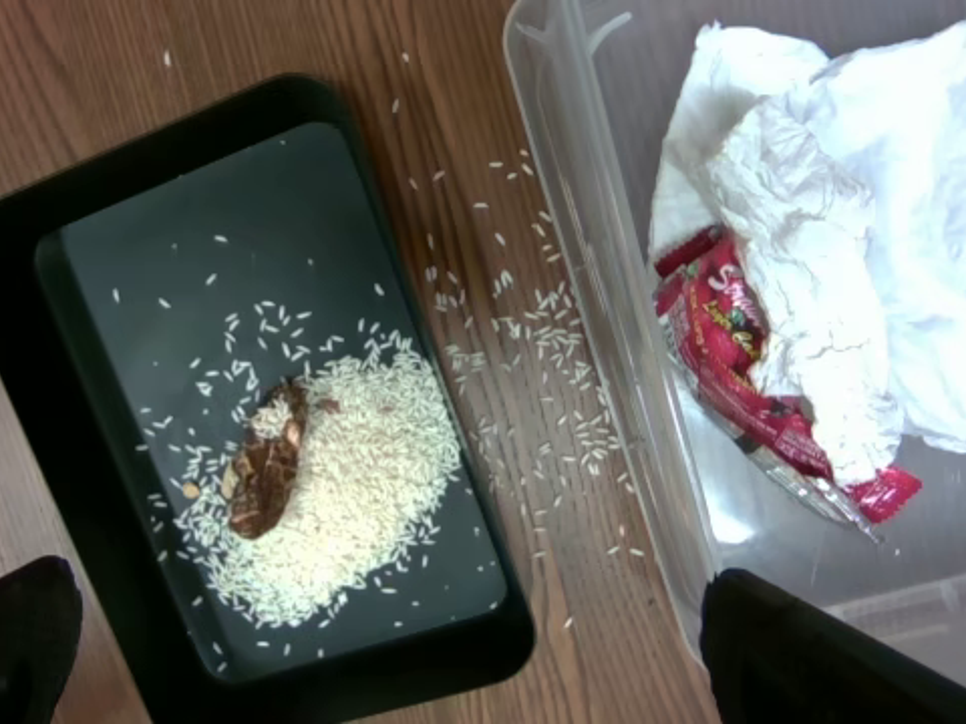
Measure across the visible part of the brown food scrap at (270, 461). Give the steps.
Actual span ≈ 2.7 cm
Edges: (239, 452), (297, 469)
Apparent span = √((297 - 239)² + (469 - 452)²) = 60 px
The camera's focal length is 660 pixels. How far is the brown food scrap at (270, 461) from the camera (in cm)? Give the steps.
Distance = focal length · actual span / apparent span = 660 · 2.7 / 60 = 29.7 cm
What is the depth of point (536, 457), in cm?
30.6
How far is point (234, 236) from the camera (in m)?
0.30
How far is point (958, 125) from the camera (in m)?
0.25
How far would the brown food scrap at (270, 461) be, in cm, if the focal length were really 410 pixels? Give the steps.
Distance = focal length · actual span / apparent span = 410 · 2.7 / 60 = 18.4 cm
